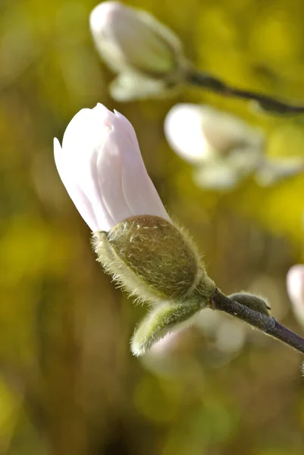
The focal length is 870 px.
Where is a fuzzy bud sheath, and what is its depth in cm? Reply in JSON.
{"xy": [156, 273], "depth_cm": 14.4}
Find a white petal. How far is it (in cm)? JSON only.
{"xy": [73, 187], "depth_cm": 14.3}
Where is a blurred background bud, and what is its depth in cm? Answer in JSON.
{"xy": [209, 133], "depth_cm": 25.0}
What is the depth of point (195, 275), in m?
0.14
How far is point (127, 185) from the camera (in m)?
0.14
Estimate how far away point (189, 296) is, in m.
0.14
